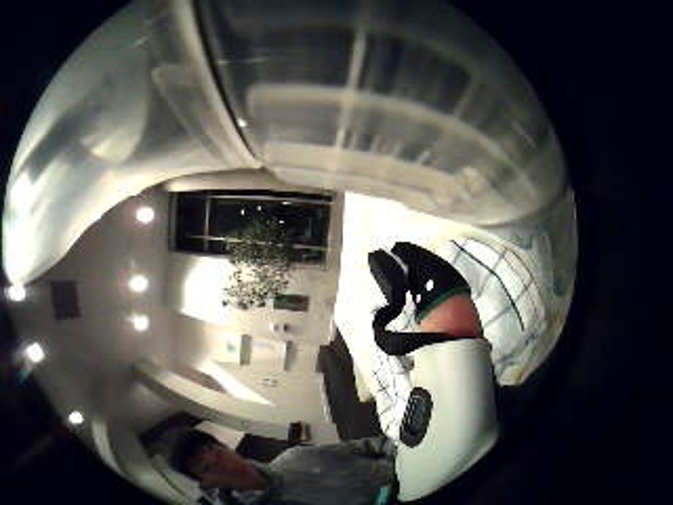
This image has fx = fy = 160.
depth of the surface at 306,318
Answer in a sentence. Its depth is about 11.4ft.
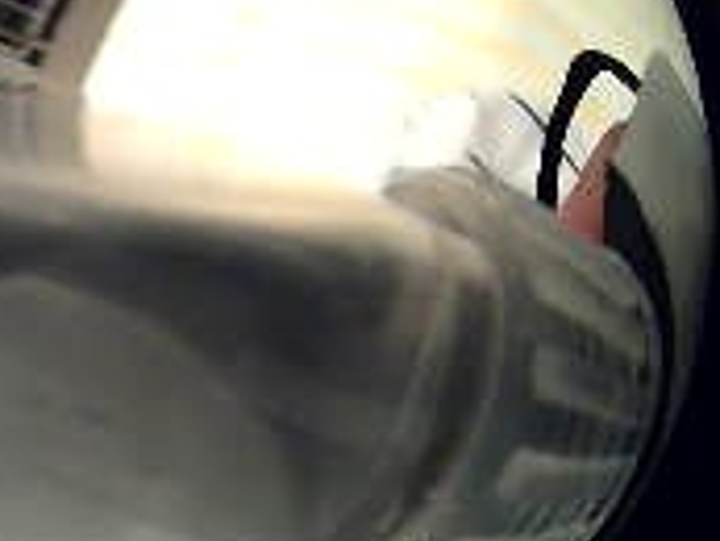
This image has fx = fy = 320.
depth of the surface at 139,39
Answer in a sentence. Its depth is about 1.3ft.
